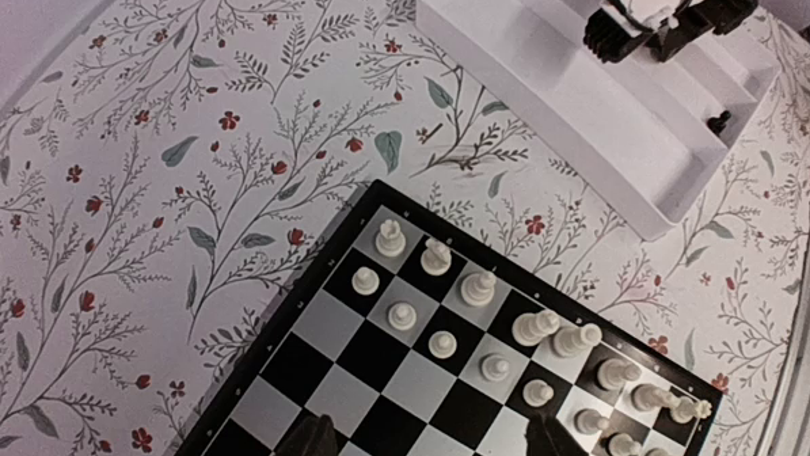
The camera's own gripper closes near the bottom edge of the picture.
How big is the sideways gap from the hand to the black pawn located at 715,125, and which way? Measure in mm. 243mm right
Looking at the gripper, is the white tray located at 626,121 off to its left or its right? right
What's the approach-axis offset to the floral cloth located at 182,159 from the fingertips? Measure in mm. roughly 230mm
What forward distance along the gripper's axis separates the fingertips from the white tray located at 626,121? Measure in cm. roughly 28.3cm
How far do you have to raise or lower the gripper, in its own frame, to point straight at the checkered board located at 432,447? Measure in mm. 136mm down
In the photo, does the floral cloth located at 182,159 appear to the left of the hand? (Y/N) Y
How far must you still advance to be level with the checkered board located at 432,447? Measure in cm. roughly 9.1cm
